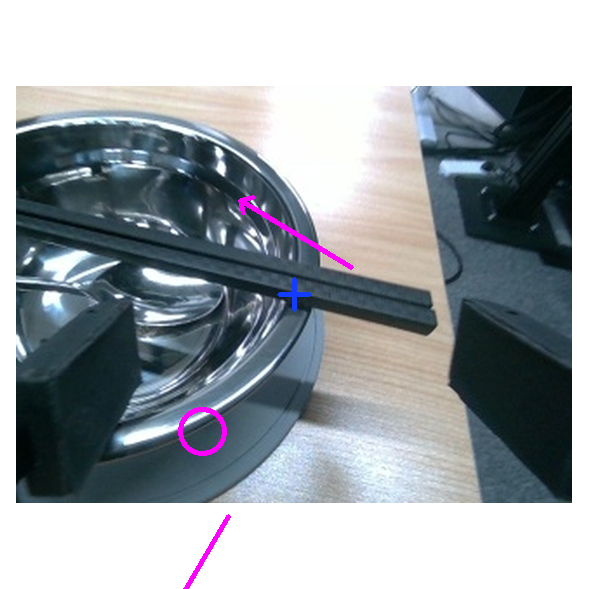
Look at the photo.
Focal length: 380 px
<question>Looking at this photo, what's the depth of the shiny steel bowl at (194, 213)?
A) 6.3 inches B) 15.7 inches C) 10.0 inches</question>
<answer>A)</answer>
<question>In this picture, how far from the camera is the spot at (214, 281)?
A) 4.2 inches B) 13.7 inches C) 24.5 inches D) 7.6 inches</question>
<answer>A)</answer>
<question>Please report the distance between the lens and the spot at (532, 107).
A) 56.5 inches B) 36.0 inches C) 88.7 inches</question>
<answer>A)</answer>
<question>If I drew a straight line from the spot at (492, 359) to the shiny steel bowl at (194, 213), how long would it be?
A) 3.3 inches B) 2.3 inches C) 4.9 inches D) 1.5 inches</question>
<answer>C)</answer>
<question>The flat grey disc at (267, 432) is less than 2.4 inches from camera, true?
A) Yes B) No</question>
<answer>B)</answer>
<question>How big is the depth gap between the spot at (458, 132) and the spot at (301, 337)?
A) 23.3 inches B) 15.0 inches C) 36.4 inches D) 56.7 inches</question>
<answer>D)</answer>
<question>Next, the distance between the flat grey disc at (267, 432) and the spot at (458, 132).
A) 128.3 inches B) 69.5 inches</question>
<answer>B)</answer>
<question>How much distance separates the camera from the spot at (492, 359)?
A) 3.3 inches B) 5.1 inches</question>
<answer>A)</answer>
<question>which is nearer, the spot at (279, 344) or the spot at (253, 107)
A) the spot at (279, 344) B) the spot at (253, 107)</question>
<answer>A)</answer>
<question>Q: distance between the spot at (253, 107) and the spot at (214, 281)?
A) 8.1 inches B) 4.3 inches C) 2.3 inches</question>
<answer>A)</answer>
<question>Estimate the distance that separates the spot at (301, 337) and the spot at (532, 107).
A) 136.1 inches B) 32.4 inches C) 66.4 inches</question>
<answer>C)</answer>
